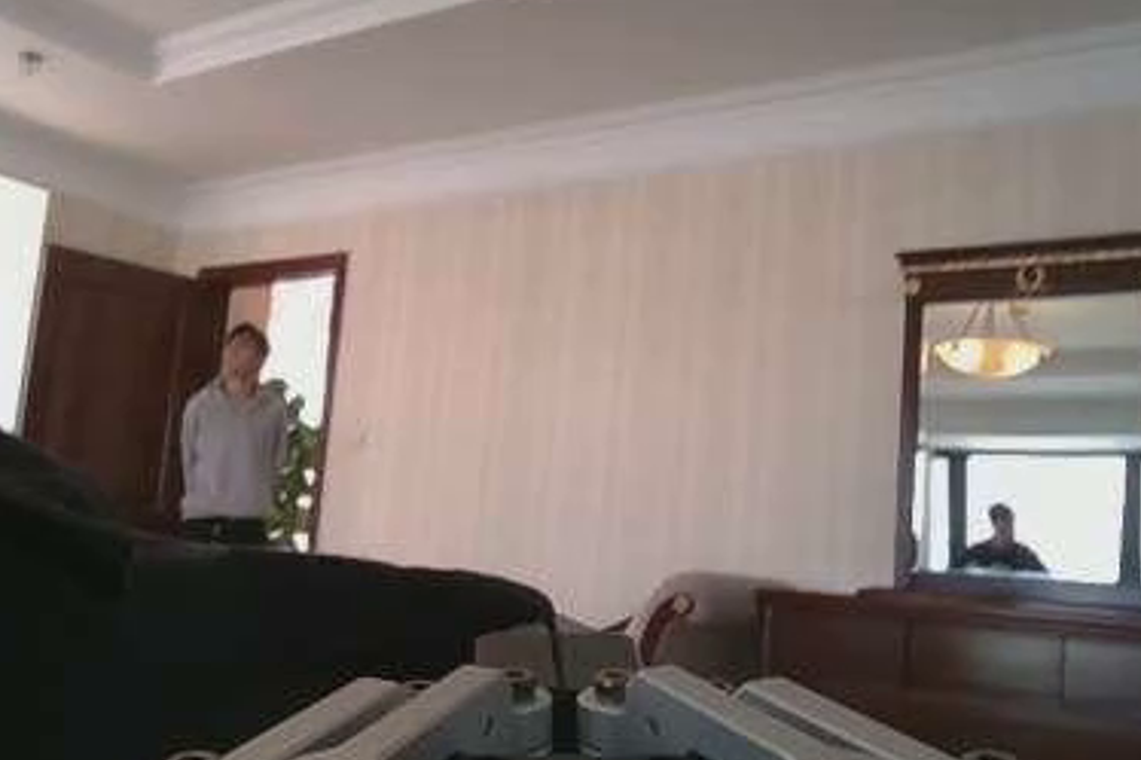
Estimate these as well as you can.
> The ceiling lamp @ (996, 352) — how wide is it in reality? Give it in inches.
roughly 8.1 inches
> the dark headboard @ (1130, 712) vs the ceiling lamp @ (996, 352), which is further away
the ceiling lamp
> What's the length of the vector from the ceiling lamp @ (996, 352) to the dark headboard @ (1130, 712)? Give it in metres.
roughly 1.085 metres
